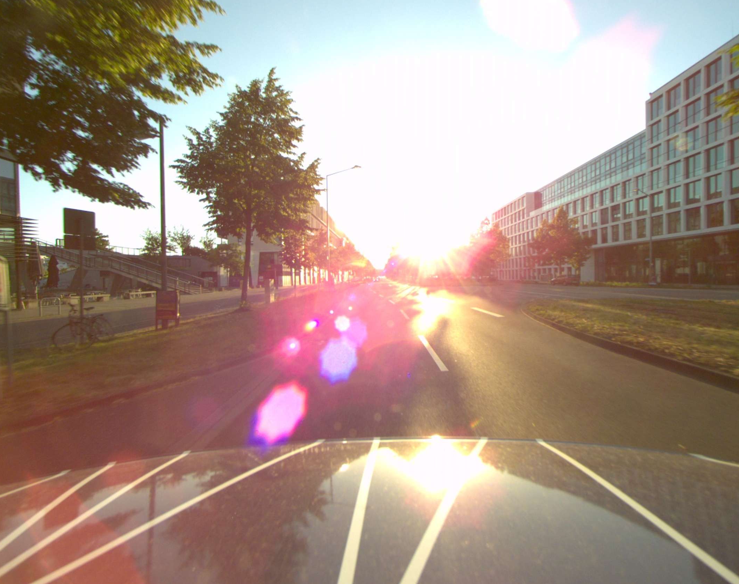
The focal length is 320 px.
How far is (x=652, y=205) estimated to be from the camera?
45535 mm

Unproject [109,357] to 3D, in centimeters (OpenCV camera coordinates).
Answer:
(-538, 134, 677)

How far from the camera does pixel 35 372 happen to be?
5.92 meters

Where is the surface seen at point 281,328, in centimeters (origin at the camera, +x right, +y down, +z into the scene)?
(-245, 101, 906)

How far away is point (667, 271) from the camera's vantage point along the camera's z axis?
150ft

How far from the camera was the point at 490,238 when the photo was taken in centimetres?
4729

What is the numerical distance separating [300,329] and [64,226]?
5.86m

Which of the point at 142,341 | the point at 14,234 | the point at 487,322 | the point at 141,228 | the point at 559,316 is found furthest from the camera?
the point at 141,228

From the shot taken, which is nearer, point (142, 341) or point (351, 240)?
point (142, 341)

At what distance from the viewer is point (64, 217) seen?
23.8 ft

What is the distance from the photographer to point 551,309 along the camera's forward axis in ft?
37.0

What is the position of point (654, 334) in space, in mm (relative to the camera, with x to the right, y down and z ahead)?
(6264, 914, 6838)

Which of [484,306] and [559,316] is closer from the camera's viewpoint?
[559,316]

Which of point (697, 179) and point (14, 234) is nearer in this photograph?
point (14, 234)

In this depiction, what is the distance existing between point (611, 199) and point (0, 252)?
72592 mm

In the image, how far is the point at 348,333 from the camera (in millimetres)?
9581

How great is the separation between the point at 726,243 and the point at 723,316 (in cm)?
5920

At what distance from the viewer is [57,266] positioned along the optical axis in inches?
1086

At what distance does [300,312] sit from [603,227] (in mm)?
63978

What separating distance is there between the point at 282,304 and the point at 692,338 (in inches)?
640

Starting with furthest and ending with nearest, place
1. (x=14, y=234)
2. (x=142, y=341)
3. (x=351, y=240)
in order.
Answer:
1. (x=351, y=240)
2. (x=14, y=234)
3. (x=142, y=341)

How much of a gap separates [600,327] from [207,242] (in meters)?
83.9

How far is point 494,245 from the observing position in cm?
4942
